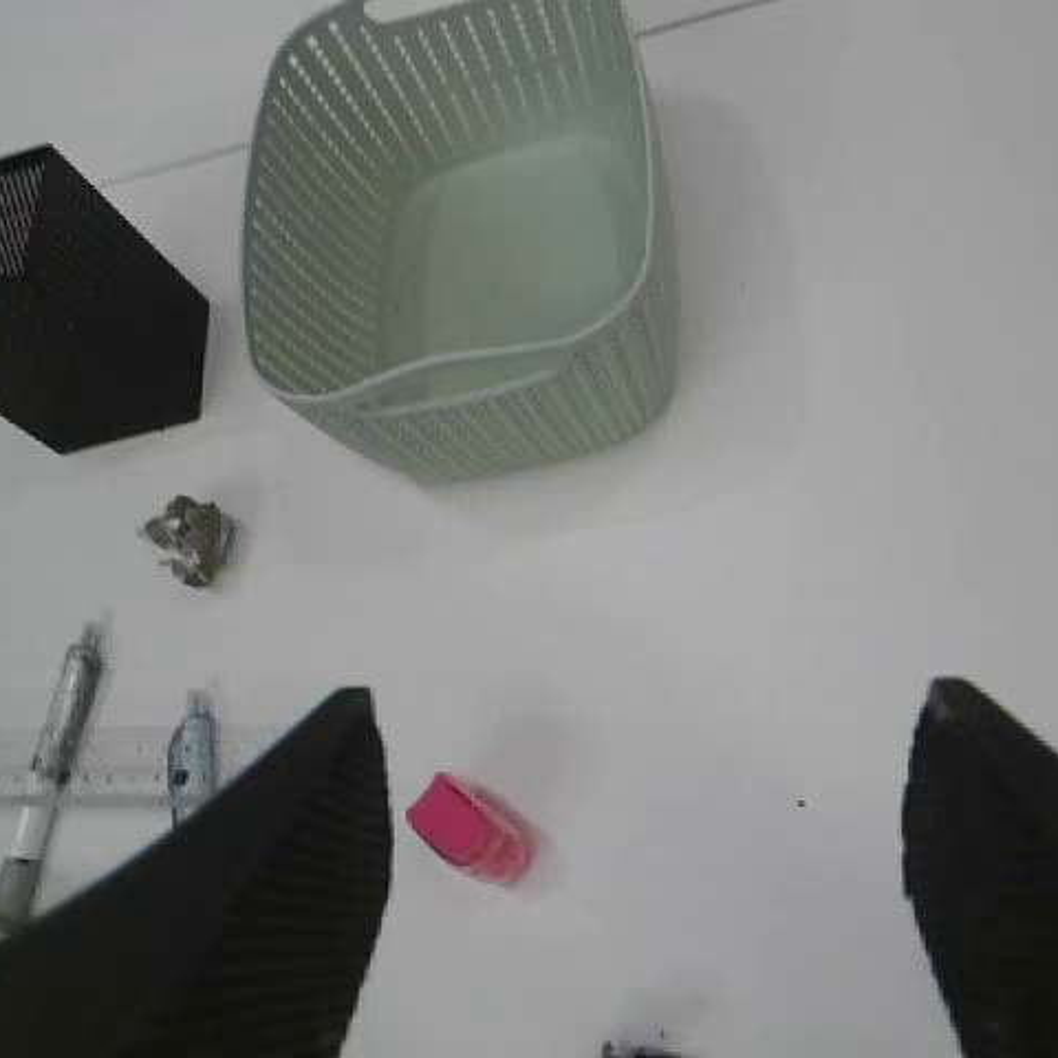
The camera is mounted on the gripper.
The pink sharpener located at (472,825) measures 2.5 centimeters across.
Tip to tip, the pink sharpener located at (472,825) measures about 4.3 centimeters.
